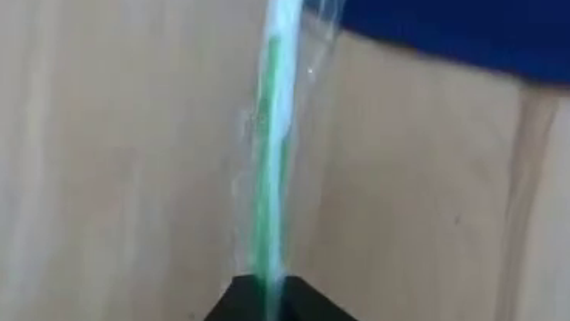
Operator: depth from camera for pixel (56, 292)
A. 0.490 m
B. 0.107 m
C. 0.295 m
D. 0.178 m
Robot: B
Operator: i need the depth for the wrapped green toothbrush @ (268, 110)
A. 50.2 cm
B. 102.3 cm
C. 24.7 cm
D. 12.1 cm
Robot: D
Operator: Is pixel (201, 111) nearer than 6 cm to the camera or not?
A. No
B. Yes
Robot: A
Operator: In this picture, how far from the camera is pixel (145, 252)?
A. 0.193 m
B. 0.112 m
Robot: B
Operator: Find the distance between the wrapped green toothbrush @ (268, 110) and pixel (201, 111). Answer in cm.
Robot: 1.6 cm
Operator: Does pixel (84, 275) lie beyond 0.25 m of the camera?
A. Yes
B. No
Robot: B
